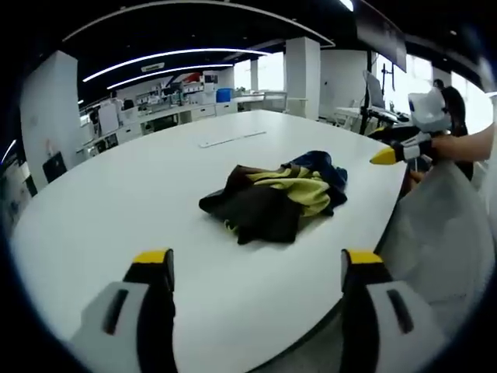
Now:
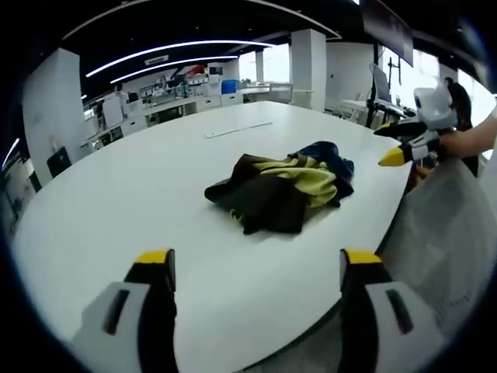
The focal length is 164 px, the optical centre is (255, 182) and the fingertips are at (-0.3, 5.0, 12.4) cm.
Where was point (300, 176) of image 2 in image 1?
[293, 187]
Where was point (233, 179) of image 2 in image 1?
[227, 191]
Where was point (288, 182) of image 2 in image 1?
[281, 192]
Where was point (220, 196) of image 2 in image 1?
[214, 207]
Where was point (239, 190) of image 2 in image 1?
[233, 201]
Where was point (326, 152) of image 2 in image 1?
[319, 162]
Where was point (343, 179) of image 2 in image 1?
[336, 188]
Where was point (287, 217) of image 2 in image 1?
[280, 227]
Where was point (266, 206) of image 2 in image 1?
[260, 216]
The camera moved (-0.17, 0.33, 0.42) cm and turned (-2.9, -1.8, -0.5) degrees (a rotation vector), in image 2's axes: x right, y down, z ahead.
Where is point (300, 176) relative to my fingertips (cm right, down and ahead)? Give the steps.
Match in image 1: (293, 187)
Lens distortion: small
Without the rotation = (293, 187) rotated by (2.9, 1.8, 0.5) degrees = (298, 179)
Disparity in y = 179 - 176 = 3 px, too small to triangulate
Depth by eye ≈ 24.6 cm
Right of the camera = (x - centre x) × depth / focal length = (300 - 255) × 24.6 / 164 = 6.8 cm
Down from the camera = (y - centre y) × depth / focal length = (176 - 182) × 24.6 / 164 = -0.9 cm
Offset = (right, down, depth) - fingertips = (6.8, -0.9, 24.6) - (-0.3, 5.0, 12.4) = (7.1, -5.9, 12.2) cm
Between the fingers? no
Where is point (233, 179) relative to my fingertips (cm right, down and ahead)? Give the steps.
Match in image 1: (227, 191)
Lens distortion: small
Without the rotation = (227, 191) rotated by (2.9, 1.8, 0.5) degrees = (232, 182)
Disparity in y = 182 - 179 = 3 px, too small to triangulate
Depth by eye ≈ 25.2 cm
Right of the camera = (x - centre x) × depth / focal length = (233 - 255) × 25.2 / 164 = -3.4 cm
Down from the camera = (y - centre y) × depth / focal length = (179 - 182) × 25.2 / 164 = -0.5 cm
Offset = (right, down, depth) - fingertips = (-3.4, -0.5, 25.2) - (-0.3, 5.0, 12.4) = (-3.1, -5.5, 12.8) cm
Between the fingers? no
